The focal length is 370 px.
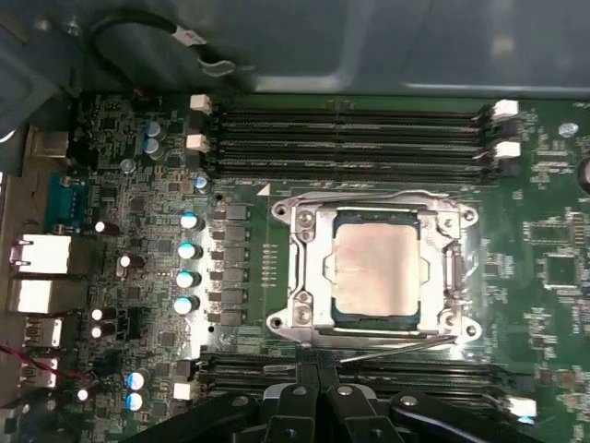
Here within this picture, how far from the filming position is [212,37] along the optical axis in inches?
6.18

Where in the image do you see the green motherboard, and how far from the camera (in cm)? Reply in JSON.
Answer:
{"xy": [552, 211], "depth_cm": 18.2}

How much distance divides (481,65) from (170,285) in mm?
182

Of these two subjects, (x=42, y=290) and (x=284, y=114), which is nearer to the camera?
(x=42, y=290)

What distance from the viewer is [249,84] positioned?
0.193 metres

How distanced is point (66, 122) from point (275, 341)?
0.511ft

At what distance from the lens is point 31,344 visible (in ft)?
0.551

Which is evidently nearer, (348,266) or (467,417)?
(467,417)

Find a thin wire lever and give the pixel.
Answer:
(397,350)

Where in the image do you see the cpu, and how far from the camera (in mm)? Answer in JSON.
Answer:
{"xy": [376, 273], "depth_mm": 174}

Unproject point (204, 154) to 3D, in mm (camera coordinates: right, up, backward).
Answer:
(-44, 36, -181)

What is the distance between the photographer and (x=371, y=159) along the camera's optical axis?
18.7 centimetres

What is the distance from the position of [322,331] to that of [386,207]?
69 mm

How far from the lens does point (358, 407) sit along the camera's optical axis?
0.336 feet

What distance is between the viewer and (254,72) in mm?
184

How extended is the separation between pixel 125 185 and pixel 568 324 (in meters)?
0.233

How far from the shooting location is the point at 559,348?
0.174m

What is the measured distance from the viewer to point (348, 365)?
0.565ft

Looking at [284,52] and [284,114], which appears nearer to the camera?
[284,52]

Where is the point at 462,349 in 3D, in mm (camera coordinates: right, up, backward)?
(82, -59, -175)
